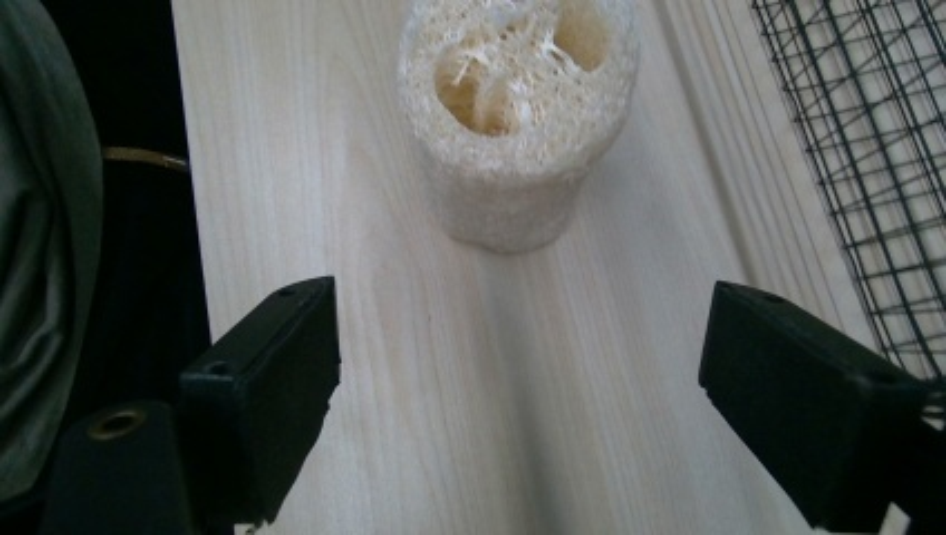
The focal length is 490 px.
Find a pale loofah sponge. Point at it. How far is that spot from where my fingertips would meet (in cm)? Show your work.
Where the fingertips would meet: at (510, 295), depth: about 11.2 cm
Pale loofah sponge: at (516, 70), depth: about 11.9 cm
Forward = object depth - fingertip depth = 11.9 - 11.2 = 0.7 cm
Right of the fingertips: about 0.2 cm
Down from the fingertips: about -5.5 cm
Straight-line distance = sqrt(forward^2 + right^2 + down^2) = sqrt(0.7^2 + 0.2^2 + (-5.5)^2) = 5.5 cm
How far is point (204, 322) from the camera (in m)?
0.29
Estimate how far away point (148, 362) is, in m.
0.28
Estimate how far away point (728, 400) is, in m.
0.09
